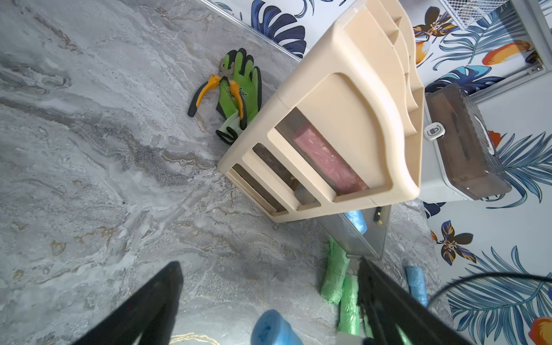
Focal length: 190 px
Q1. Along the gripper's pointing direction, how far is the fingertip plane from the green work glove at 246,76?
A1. 415 millimeters

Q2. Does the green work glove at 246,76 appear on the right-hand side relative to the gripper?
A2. no

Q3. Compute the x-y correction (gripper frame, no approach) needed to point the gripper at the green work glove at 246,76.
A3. 58 millimeters left / 55 millimeters up

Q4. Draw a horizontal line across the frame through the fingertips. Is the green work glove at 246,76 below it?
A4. no

